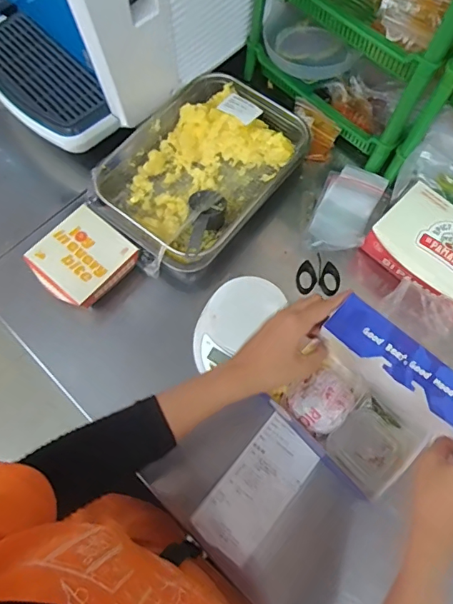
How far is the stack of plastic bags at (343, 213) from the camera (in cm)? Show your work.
Edges: (363, 169), (326, 250)
Real size ≈ 13.3 cm
Size in pixels = sqrt((363 - 326)^2 + (250 - 169)^2) = 89 px
Focal length ≈ 480 px
Depth = focal length * real size / size in pixels = 480 * 13.3 / 89 = 71.7 cm
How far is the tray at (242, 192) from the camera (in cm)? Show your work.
Edges: (265, 96), (134, 243)
Real size ≈ 29.4 cm
Size in pixels = sqrt((265 - 134)^2 + (243 - 96)^2) = 197 px
Depth = focal length * real size / size in pixels = 480 * 29.4 / 197 = 71.6 cm
